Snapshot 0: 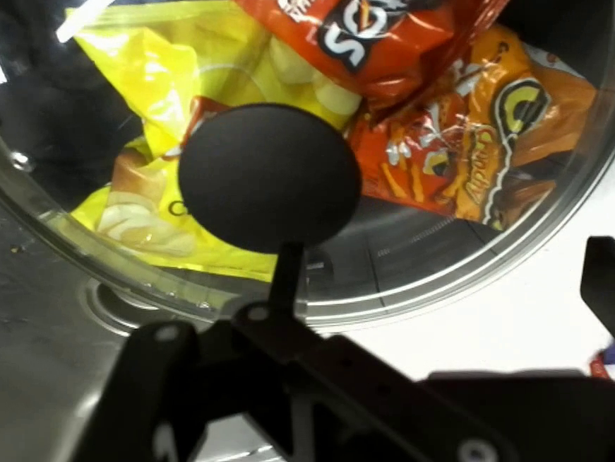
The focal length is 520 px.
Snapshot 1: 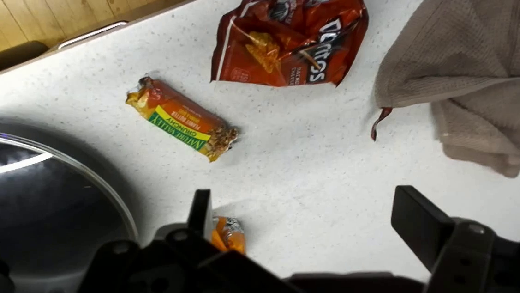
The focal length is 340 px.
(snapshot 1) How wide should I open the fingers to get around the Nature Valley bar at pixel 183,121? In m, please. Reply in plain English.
The Nature Valley bar at pixel 183,121 measures 0.043 meters across.
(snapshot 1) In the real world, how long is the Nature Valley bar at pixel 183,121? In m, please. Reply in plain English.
Taking its longest dimension, the Nature Valley bar at pixel 183,121 measures about 0.117 meters.
